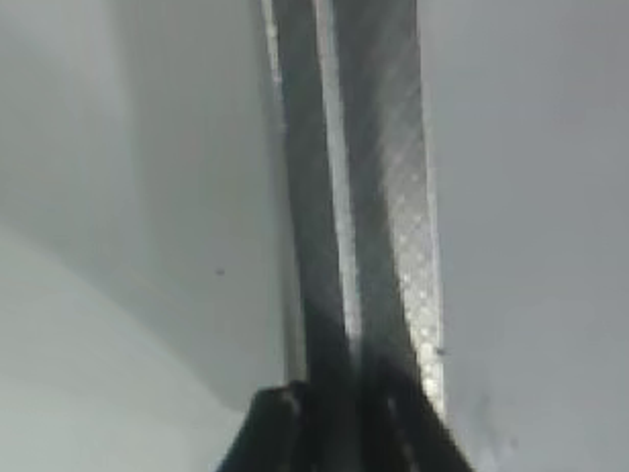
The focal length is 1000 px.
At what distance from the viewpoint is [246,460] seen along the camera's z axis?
3.89 inches

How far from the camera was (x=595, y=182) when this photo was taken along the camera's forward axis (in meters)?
0.13

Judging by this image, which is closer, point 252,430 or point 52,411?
point 252,430

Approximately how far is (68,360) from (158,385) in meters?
0.01

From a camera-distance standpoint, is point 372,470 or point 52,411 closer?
point 372,470

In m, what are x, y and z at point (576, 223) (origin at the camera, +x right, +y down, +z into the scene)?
(0.034, -0.002, 0.129)

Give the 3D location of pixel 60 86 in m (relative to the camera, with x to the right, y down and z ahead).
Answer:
(-0.029, -0.017, 0.116)

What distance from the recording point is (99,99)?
0.12m

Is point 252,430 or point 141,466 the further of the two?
point 141,466

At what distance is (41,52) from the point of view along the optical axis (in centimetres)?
11.4

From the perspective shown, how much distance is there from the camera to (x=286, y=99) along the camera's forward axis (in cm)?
11.9

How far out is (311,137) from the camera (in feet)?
0.39

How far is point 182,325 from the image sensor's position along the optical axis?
0.428 feet

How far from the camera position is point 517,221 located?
0.420 ft

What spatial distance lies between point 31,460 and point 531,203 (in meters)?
0.07

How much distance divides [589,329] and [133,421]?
62 millimetres

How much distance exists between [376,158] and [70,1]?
0.131 feet

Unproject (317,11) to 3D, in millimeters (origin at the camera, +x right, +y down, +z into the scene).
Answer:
(0, -26, 114)

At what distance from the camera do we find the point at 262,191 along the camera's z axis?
0.13m

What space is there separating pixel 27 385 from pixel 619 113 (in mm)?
83
